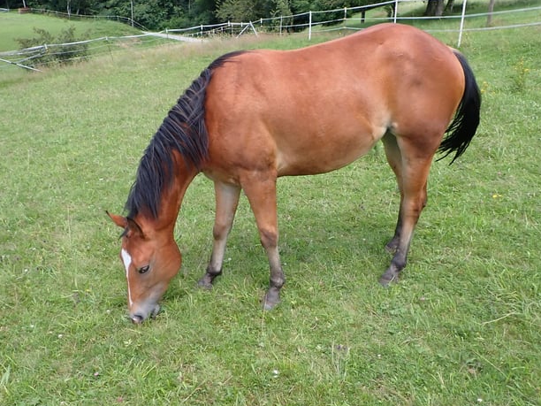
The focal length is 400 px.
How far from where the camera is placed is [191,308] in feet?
10.4

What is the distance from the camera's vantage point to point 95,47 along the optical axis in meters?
18.4

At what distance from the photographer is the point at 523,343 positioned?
2680 mm

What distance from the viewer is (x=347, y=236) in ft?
13.3

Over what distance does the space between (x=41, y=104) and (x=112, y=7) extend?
50.5 m

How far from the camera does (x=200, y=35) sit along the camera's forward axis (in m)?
26.4

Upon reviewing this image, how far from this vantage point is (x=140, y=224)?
2787 mm

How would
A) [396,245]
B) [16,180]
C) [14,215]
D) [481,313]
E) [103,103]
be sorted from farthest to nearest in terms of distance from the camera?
[103,103] > [16,180] > [14,215] > [396,245] > [481,313]

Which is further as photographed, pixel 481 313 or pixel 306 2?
pixel 306 2

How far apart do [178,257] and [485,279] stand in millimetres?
2400

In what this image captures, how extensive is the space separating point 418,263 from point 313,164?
1318mm

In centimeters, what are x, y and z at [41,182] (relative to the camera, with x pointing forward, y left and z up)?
(553, 325, 29)

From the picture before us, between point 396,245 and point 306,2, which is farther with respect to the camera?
point 306,2

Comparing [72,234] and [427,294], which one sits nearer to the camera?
[427,294]

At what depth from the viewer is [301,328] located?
9.62 ft

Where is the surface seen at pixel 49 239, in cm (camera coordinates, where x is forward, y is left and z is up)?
(422, 237, -39)

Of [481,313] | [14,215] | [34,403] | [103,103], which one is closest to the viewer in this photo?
[34,403]

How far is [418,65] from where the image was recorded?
10.0 ft

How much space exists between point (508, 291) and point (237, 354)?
6.77 ft

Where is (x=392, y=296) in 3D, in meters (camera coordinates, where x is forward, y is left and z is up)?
(3.18, -0.95, -0.72)

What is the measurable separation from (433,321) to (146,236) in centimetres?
211

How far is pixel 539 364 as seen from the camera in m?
2.51

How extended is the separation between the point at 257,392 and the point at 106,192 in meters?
3.64
